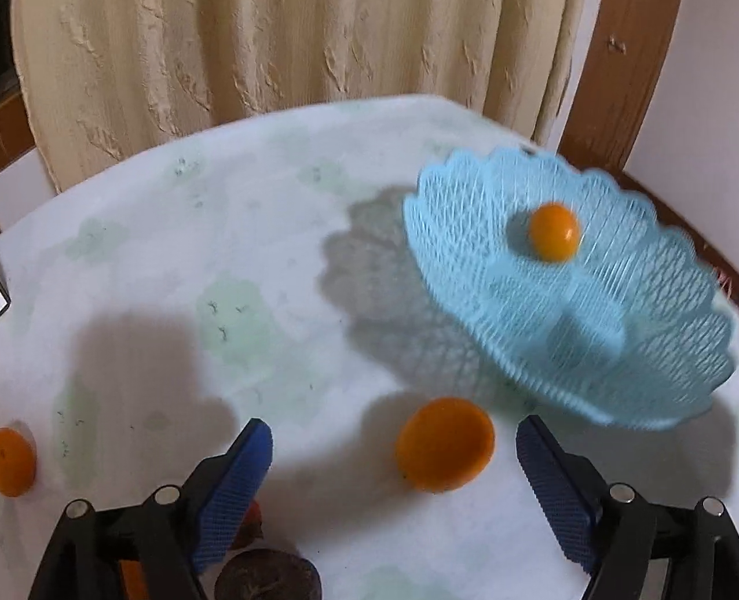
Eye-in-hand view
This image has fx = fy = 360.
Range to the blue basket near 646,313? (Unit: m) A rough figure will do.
About 0.19 metres.
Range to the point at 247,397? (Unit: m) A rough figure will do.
About 0.16 metres.
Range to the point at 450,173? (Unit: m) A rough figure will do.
About 0.21 metres.
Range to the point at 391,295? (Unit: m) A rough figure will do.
About 0.21 metres.
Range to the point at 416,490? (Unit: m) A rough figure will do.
About 0.13 metres.
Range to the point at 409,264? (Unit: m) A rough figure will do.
About 0.22 metres.
